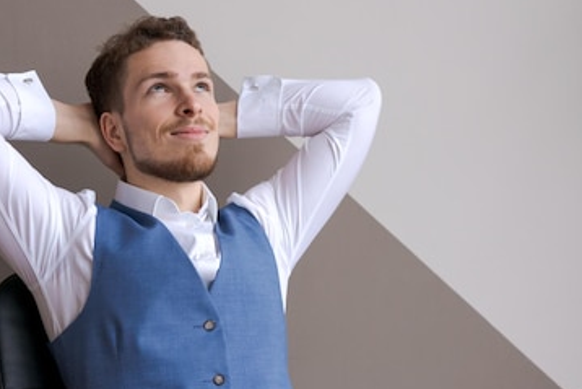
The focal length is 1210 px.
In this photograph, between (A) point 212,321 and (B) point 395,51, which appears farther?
(B) point 395,51

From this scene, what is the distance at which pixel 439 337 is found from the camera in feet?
9.16

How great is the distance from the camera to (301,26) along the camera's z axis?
275cm

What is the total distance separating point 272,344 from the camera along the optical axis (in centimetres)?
220

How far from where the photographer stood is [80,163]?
267 cm

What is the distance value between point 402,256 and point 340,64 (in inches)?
18.1

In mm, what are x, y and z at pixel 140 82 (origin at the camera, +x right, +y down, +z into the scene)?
(-292, -218, 2346)

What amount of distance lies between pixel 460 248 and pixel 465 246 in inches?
0.5

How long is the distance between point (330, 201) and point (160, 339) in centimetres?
58

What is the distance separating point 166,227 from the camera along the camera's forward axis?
2214 mm

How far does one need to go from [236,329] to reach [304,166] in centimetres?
47

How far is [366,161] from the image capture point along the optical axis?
2800mm

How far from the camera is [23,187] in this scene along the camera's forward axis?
2.15 m

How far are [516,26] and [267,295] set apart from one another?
0.99 metres

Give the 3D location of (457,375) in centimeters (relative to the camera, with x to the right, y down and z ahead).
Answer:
(38, 41, 279)

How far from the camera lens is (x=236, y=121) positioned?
8.27 ft

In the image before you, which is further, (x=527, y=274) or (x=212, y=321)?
(x=527, y=274)

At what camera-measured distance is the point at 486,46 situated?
2.81 m

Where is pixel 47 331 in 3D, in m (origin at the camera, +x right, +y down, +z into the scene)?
(-0.43, 0.24, 2.16)

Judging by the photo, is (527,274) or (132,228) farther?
(527,274)

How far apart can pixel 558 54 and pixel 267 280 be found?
39.4 inches
